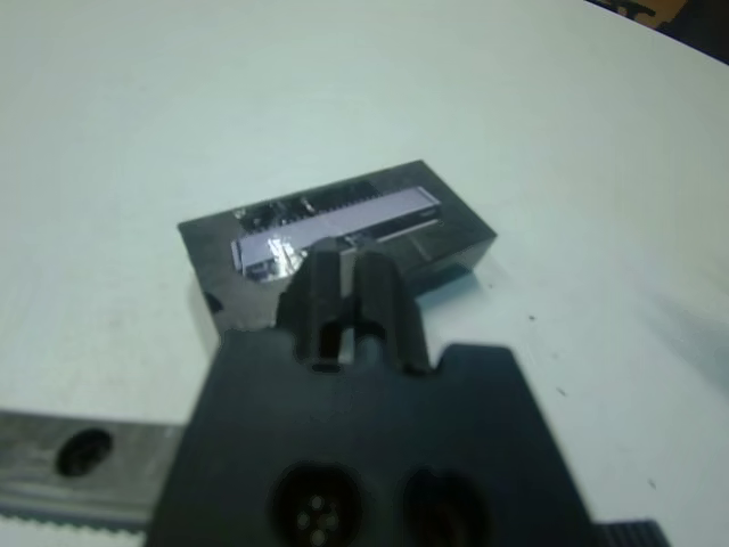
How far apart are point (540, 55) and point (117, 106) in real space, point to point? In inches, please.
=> roughly 14.9 inches
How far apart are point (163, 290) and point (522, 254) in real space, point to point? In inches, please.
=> roughly 6.2 inches
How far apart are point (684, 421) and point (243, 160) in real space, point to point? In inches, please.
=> roughly 8.8 inches
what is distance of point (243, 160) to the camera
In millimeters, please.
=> It's about 187 millimeters away.
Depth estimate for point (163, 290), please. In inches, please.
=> Approximately 5.1 inches.
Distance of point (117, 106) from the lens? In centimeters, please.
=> Close to 20.7 centimeters.
